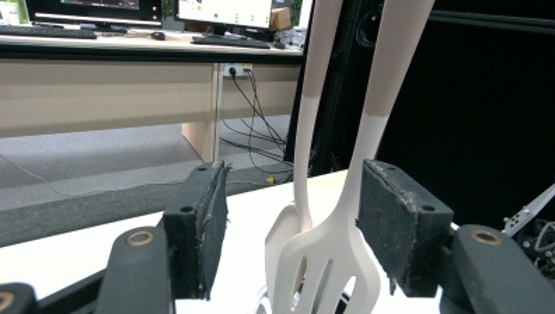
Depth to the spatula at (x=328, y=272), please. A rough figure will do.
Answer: The camera sees the spatula at (x=328, y=272) at a depth of 0.2 metres.
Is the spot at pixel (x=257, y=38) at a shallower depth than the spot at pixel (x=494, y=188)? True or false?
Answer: False
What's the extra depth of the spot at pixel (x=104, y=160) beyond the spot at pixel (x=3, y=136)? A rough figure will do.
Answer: The difference in camera distance, the spot at pixel (x=104, y=160) minus the spot at pixel (x=3, y=136), is 0.6 metres.
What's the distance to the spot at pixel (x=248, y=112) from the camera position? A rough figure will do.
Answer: Seen from the camera, the spot at pixel (x=248, y=112) lies at a depth of 1.9 metres.
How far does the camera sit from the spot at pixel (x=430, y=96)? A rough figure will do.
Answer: The spot at pixel (x=430, y=96) lies at roughly 1.3 metres from the camera.
